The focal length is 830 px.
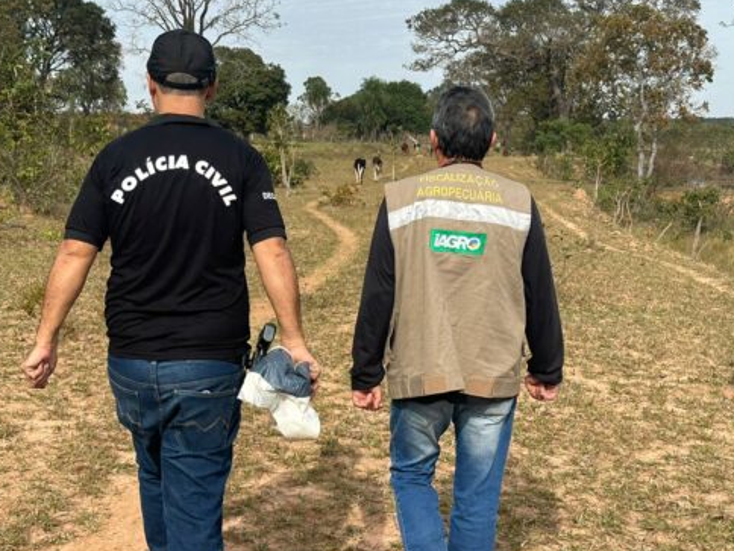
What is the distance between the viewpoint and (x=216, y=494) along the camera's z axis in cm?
252

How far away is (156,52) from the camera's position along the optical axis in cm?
243

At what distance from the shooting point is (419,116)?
194 ft

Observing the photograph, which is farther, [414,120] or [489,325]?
[414,120]

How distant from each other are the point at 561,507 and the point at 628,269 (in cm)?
944

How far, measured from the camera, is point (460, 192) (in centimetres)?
267

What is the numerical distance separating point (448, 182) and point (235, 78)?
1572 inches

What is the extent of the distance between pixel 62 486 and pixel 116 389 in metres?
2.17

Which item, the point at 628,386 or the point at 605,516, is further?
the point at 628,386

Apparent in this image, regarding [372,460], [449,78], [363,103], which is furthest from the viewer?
[363,103]

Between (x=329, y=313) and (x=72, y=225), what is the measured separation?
6886 mm

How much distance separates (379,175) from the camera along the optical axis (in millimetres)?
33130

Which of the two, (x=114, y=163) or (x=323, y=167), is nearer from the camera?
(x=114, y=163)

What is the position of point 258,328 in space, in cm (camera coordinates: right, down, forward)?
(-108, 53, 828)

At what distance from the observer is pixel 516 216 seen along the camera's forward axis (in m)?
2.69

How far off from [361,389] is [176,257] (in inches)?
31.4

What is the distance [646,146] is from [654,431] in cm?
2479

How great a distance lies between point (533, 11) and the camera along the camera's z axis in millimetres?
44329

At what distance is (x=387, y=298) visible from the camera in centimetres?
274

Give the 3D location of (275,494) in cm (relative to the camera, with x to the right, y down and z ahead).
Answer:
(-49, 116, 443)

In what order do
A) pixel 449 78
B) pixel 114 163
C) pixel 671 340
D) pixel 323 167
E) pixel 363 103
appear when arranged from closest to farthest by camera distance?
pixel 114 163
pixel 671 340
pixel 323 167
pixel 449 78
pixel 363 103

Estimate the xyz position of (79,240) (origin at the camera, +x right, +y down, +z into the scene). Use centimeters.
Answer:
(-86, -10, 246)

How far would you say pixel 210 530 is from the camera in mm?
2514
